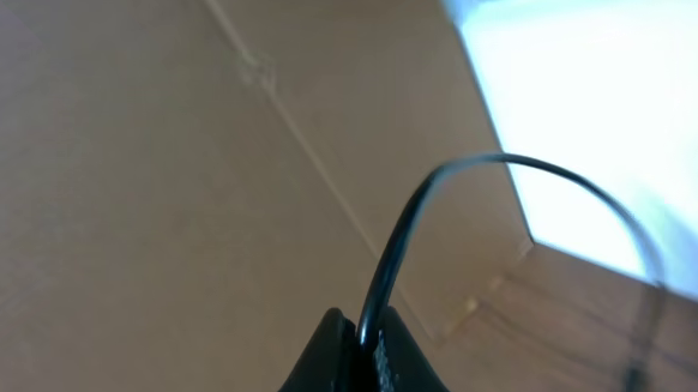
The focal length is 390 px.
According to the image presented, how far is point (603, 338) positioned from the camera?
44.5cm

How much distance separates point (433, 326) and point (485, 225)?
156mm

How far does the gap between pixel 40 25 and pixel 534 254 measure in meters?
0.617

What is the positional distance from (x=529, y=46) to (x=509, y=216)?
258 millimetres

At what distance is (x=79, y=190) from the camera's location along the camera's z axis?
11.54 inches

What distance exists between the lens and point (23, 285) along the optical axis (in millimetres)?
290

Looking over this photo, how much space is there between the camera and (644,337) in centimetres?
42.6

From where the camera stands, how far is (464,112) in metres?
0.467

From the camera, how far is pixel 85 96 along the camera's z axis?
0.924 feet

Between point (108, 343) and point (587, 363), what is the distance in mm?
486

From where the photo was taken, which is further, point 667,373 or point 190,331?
point 667,373

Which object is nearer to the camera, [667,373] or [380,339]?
[380,339]

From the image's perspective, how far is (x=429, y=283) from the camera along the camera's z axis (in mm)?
506

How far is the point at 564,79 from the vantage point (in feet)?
1.241

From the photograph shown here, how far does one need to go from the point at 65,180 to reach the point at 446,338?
0.477 m

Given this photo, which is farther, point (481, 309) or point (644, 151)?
point (481, 309)

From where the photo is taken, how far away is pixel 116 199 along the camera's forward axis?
0.307 meters

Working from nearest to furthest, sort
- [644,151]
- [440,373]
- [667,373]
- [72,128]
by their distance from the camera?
1. [72,128]
2. [644,151]
3. [667,373]
4. [440,373]

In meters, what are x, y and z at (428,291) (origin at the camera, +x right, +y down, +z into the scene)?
(0.105, 0.126, 0.510)

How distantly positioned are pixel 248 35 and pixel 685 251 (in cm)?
47.5

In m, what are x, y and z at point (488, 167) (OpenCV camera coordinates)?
(0.187, -0.038, 0.514)

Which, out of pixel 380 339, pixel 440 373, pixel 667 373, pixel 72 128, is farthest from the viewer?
pixel 440 373

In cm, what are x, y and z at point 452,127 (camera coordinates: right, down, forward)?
(12.5, -8.2, 46.4)
